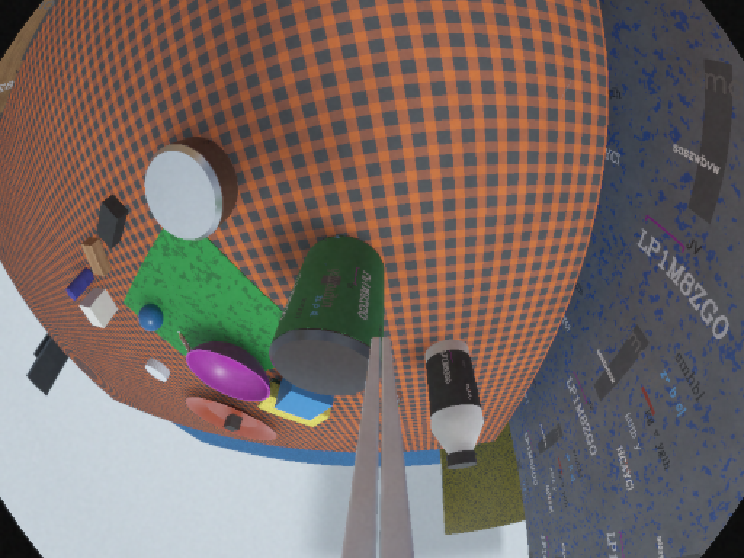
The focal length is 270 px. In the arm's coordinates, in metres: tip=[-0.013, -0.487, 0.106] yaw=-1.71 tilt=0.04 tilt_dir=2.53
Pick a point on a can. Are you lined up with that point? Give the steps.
Can: pixel (332, 318)
Where the gripper would land: (383, 212)
Error right in the picture ≈ -0.027 m
Error up in the picture ≈ -0.020 m
Picture right, in the arm's axes = (cos(yaw), sin(yaw)) = (cos(-1.71), sin(-1.71)) = (-0.139, -0.990)
Picture up, in the arm's axes = (-sin(yaw), cos(yaw)) = (0.990, -0.139)
Move = error right * picture right + error up * picture up = -0.027 * (-0.139, -0.990) + (-0.020) * (0.990, -0.139) = (-0.016, 0.030) m
Goal = tip + move = (-0.013, -0.487) + (-0.016, 0.030) = (-0.029, -0.457) m
Length of the move = sqrt((-0.016)^2 + 0.030^2) = 0.034 m
Lined up (within 0.02 m)? 0.034 >= 0.02, so no
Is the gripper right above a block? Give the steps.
Block: pixel (301, 401)
Where the gripper would land: (383, 212)
Error right in the picture ≈ -0.105 m
Error up in the picture ≈ -0.234 m
Picture right, in the arm's axes = (cos(yaw), sin(yaw)) = (cos(-1.71), sin(-1.71)) = (-0.139, -0.990)
Picture up, in the arm's axes = (-sin(yaw), cos(yaw)) = (0.990, -0.139)
Move = error right * picture right + error up * picture up = -0.105 * (-0.139, -0.990) + (-0.234) * (0.990, -0.139) = (-0.217, 0.136) m
Goal = tip + move = (-0.013, -0.487) + (-0.217, 0.136) = (-0.230, -0.351) m
Length of the move = sqrt((-0.217)^2 + 0.136^2) = 0.256 m
Lined up (within 0.02 m)? 0.256 >= 0.02, so no
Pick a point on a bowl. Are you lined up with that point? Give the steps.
Bowl: pixel (230, 371)
Where the gripper would land: (383, 212)
Error right in the picture ≈ -0.240 m
Error up in the picture ≈ -0.251 m
Picture right, in the arm's axes = (cos(yaw), sin(yaw)) = (cos(-1.71), sin(-1.71)) = (-0.139, -0.990)
Picture up, in the arm's axes = (-sin(yaw), cos(yaw)) = (0.990, -0.139)
Move = error right * picture right + error up * picture up = -0.240 * (-0.139, -0.990) + (-0.251) * (0.990, -0.139) = (-0.215, 0.272) m
Goal = tip + move = (-0.013, -0.487) + (-0.215, 0.272) = (-0.228, -0.215) m
Length of the move = sqrt((-0.215)^2 + 0.272^2) = 0.347 m
Lined up (within 0.02 m)? 0.347 >= 0.02, so no
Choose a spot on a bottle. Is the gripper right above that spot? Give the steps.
Bottle: pixel (454, 401)
Where the gripper would land: (383, 212)
Error right in the picture ≈ 0.074 m
Error up in the picture ≈ -0.159 m
Picture right, in the arm's axes = (cos(yaw), sin(yaw)) = (cos(-1.71), sin(-1.71)) = (-0.139, -0.990)
Picture up, in the arm's axes = (-sin(yaw), cos(yaw)) = (0.990, -0.139)
Move = error right * picture right + error up * picture up = 0.074 * (-0.139, -0.990) + (-0.159) * (0.990, -0.139) = (-0.168, -0.051) m
Goal = tip + move = (-0.013, -0.487) + (-0.168, -0.051) = (-0.181, -0.538) m
Length of the move = sqrt((-0.168)^2 + (-0.051)^2) = 0.176 m
Lined up (within 0.02 m)? 0.176 >= 0.02, so no
